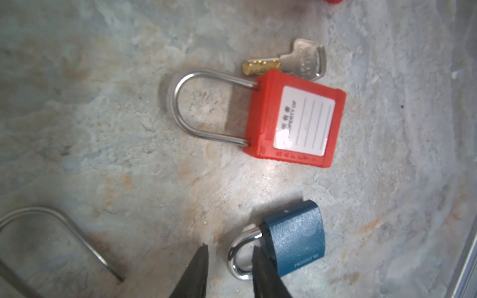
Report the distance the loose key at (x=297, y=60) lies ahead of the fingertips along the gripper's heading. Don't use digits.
Two inches.

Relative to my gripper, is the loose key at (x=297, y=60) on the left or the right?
Right.

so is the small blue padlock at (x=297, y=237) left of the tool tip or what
Nope.

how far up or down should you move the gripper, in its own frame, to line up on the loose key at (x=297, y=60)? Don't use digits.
Up by four inches.

